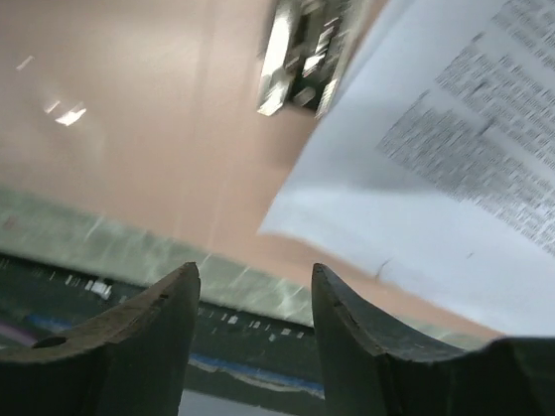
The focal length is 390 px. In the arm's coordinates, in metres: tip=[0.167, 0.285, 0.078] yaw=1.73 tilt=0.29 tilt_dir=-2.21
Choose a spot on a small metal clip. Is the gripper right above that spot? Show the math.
Small metal clip: pixel (305, 44)
Going straight down, the gripper lands at: (284, 184)
Gap right in the image ~ 0.008 m
Gap up in the image ~ 0.068 m
Image right, in the arm's axes = (cos(yaw), sin(yaw)) = (cos(1.73), sin(1.73)) = (-0.159, 0.987)
Image up, in the arm's axes = (-sin(yaw), cos(yaw)) = (-0.987, -0.159)
Move = gap right * image right + gap up * image up = 0.008 * (-0.159, 0.987) + 0.068 * (-0.987, -0.159) = (-0.068, -0.003) m
Goal = tip + move = (0.167, 0.285) + (-0.068, -0.003) = (0.099, 0.282) m
Distance to move = sqrt((-0.068)**2 + (-0.003)**2) = 0.068 m
Lined up (within 0.02 m)? 0.068 >= 0.02, so no
